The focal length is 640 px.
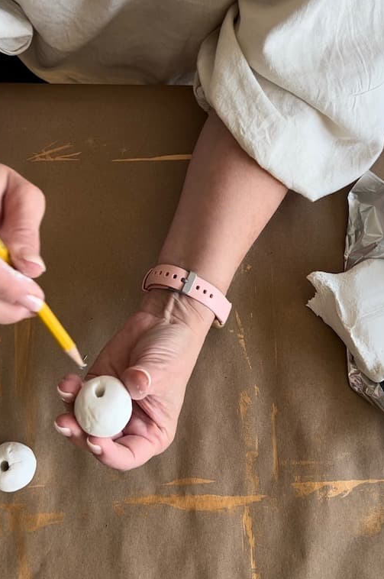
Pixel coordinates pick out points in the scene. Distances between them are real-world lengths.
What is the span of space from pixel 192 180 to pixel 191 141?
8cm

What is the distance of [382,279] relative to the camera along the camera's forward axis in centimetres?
59

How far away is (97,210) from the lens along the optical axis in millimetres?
633

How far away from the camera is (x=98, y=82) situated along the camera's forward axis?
0.69 meters

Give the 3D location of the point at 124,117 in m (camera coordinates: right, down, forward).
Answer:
(-0.07, -0.18, 0.66)

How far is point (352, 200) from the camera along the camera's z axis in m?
0.63

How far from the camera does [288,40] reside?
19.4 inches

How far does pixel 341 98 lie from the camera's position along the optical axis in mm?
515

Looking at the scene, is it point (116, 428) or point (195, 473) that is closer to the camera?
point (116, 428)

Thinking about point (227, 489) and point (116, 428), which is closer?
point (116, 428)

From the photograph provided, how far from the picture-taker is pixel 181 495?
0.55 metres

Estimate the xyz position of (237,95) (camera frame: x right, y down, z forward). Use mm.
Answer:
(38, -160, 521)

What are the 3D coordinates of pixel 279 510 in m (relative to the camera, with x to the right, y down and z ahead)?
(0.07, 0.19, 0.55)

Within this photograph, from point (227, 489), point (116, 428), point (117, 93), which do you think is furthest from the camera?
point (117, 93)

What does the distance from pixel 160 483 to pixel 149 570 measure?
7cm

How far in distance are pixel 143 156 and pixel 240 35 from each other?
0.56 ft

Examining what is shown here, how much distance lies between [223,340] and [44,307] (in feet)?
0.76

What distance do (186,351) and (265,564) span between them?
7.3 inches

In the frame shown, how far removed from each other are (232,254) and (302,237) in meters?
0.10

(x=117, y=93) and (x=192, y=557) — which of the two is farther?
(x=117, y=93)

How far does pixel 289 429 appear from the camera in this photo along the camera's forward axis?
568mm

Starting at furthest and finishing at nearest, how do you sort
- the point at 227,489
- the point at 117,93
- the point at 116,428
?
1. the point at 117,93
2. the point at 227,489
3. the point at 116,428

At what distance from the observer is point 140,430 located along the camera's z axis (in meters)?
0.50
